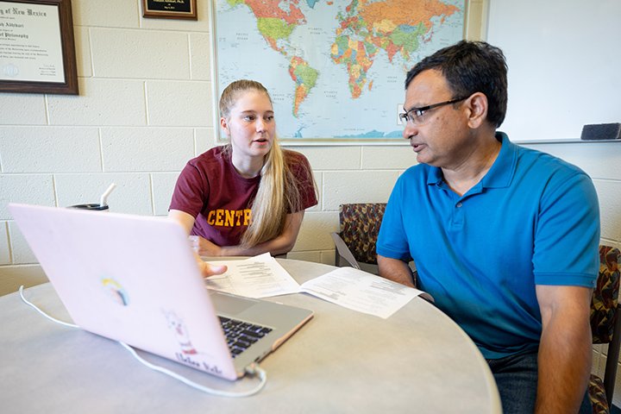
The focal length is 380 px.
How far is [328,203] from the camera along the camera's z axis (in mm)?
2219

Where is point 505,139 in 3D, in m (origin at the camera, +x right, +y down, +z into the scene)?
(0.56, -0.20, 1.09)

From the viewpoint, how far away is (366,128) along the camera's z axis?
2197 mm

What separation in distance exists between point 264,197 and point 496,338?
99 cm

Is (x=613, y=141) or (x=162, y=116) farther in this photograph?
(x=162, y=116)

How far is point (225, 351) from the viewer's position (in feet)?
1.70

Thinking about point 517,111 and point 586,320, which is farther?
point 517,111

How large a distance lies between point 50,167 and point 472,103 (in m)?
1.92

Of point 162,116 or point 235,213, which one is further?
point 162,116

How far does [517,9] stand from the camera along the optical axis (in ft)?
6.47

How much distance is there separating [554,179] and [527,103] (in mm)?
1197

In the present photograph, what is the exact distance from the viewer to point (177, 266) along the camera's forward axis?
45cm

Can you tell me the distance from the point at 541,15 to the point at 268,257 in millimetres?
1758

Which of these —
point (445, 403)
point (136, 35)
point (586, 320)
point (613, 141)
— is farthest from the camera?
point (136, 35)

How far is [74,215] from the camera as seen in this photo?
495mm

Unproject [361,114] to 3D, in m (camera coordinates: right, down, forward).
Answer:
(0.30, -0.54, 2.18)

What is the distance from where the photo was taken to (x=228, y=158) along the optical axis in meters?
1.65

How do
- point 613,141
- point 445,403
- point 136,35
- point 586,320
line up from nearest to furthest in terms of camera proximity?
1. point 445,403
2. point 586,320
3. point 613,141
4. point 136,35

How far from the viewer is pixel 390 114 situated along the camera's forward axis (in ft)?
7.25

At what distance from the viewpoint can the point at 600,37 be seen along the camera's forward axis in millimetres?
1516

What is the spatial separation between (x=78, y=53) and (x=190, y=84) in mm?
524

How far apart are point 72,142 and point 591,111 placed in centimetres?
238

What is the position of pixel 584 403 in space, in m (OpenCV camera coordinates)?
(0.65, 0.46, 0.89)
